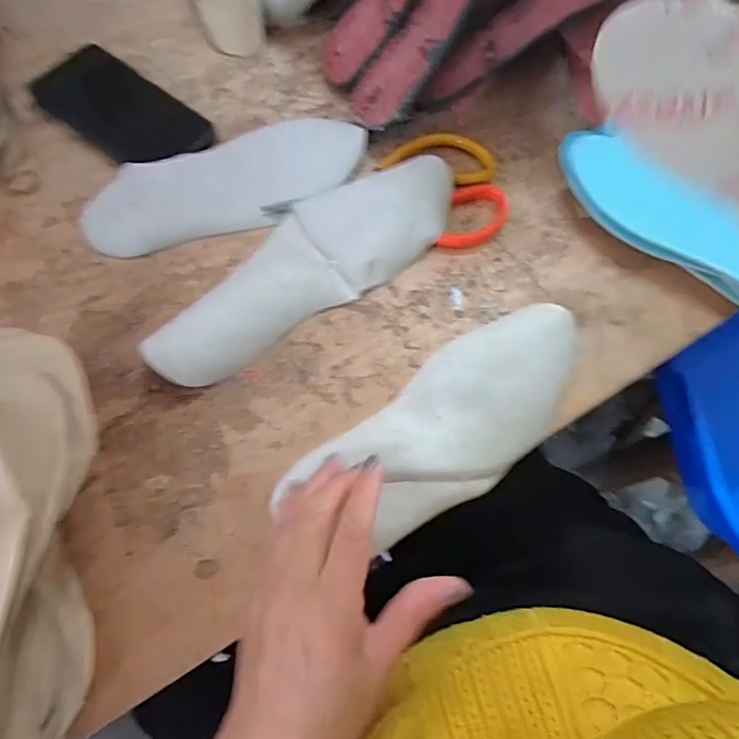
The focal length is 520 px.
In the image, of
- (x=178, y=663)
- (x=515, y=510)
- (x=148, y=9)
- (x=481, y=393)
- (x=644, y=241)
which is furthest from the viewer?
(x=148, y=9)

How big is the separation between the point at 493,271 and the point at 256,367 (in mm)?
197

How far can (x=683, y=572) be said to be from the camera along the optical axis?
41.4 centimetres

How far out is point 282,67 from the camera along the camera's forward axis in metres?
0.49

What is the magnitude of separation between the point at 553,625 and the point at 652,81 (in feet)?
1.00

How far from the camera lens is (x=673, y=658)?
0.31 m

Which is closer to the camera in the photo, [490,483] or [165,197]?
[490,483]

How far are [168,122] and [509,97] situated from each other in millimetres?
303

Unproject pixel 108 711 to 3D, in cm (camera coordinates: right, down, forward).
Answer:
(-14.4, 18.8, 28.5)

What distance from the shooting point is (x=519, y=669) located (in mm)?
289

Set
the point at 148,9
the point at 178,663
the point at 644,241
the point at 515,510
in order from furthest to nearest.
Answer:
1. the point at 148,9
2. the point at 515,510
3. the point at 644,241
4. the point at 178,663

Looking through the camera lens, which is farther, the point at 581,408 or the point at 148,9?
the point at 148,9

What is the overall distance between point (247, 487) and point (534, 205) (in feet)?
1.04

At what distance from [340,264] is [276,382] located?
0.10m

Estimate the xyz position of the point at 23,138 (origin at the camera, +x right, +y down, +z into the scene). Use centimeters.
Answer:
(-29.4, -19.7, 44.1)

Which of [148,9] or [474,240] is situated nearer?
[474,240]

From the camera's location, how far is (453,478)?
1.105 ft

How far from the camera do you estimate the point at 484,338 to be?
0.37m

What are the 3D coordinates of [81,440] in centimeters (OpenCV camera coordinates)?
(-15.9, 3.9, 28.5)

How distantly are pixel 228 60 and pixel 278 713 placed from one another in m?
0.53

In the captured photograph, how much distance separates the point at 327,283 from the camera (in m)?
0.39

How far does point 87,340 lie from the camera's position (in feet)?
1.22

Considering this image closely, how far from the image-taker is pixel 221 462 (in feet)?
1.13
